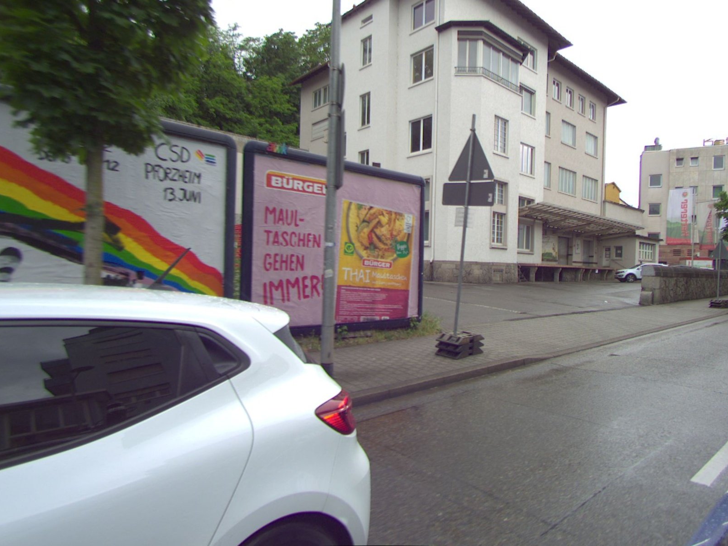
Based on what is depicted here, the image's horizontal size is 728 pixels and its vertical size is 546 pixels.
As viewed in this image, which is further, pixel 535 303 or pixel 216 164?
pixel 535 303

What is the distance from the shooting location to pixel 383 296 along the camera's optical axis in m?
8.41

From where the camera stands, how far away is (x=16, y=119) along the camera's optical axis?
3383 mm

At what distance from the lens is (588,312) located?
14.0 m

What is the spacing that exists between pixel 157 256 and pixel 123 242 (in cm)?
42

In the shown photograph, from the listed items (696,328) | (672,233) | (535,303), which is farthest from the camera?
(672,233)

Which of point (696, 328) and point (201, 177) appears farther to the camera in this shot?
point (696, 328)

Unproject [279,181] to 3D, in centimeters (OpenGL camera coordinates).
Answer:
(-129, 136, -698)

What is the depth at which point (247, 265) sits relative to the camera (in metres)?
6.61

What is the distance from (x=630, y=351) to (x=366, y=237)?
5.32 meters

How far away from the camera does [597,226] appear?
130 feet

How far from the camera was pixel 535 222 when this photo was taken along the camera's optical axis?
3306cm

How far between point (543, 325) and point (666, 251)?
53.3 m

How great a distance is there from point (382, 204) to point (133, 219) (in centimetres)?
416

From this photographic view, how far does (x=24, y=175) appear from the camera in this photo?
5.02 meters

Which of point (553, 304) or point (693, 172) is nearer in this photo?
point (553, 304)

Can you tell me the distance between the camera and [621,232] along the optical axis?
42.4 metres

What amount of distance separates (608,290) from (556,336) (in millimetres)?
15799

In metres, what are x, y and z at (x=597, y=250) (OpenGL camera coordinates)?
(22.99, 2.15, -43.63)

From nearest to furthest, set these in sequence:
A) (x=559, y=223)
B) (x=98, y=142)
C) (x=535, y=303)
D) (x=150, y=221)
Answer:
(x=98, y=142) → (x=150, y=221) → (x=535, y=303) → (x=559, y=223)

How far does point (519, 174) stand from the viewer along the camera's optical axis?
92.0 feet

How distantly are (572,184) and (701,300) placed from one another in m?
22.2

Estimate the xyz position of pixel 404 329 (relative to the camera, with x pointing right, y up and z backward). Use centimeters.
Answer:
(79, -105, -878)
